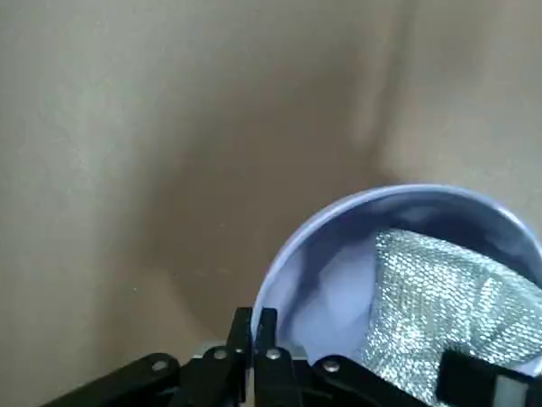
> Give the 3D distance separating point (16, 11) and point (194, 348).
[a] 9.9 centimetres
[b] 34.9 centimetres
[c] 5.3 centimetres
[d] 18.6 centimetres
[d] 18.6 centimetres
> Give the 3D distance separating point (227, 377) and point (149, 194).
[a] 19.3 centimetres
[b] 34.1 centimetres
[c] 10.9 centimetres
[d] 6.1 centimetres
[c] 10.9 centimetres
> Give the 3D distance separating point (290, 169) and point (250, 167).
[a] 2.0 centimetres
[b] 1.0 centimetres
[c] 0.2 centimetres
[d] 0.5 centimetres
[a] 2.0 centimetres
